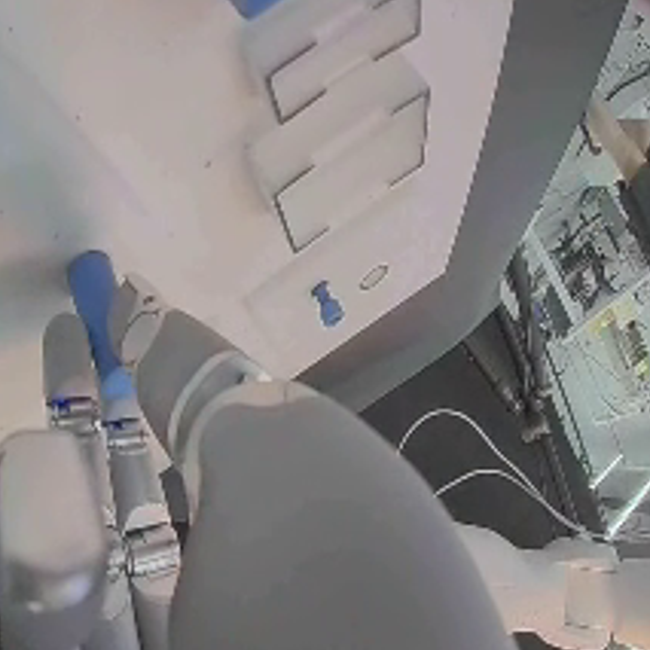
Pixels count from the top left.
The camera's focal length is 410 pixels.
Of the spot at x=312, y=90 and the spot at x=486, y=306, the one nearer the lens is the spot at x=312, y=90.
Of the spot at x=550, y=166 and the spot at x=459, y=349, the one nearer the lens is the spot at x=550, y=166.
Of the spot at x=74, y=28 and the spot at x=245, y=59, the one nearer the lens is the spot at x=74, y=28.
